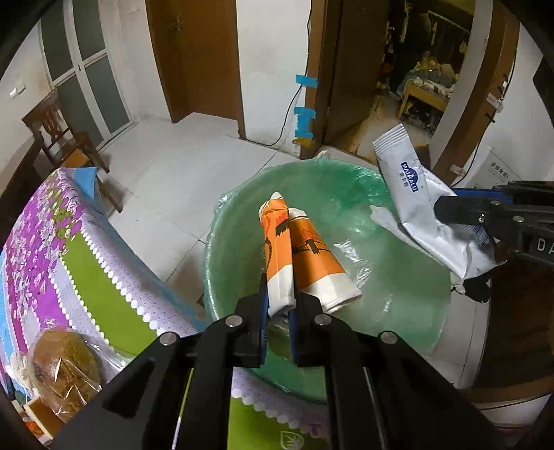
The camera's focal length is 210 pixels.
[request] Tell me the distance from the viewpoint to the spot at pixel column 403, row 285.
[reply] Maybe 226 mm.
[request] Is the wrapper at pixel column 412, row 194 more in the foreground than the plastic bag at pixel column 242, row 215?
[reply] yes
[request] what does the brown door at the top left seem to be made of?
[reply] Looks like wood
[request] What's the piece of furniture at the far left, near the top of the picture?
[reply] A wooden chair
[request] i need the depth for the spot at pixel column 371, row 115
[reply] It's roughly 1759 mm from the lens.
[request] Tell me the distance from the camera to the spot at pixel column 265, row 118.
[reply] About 1210 mm.
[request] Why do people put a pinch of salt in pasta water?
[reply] It seasons the pasta as it cooks.
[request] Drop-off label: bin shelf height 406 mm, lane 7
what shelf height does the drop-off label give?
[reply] 406 mm
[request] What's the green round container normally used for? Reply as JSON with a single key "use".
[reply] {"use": "holding trash or other items"}
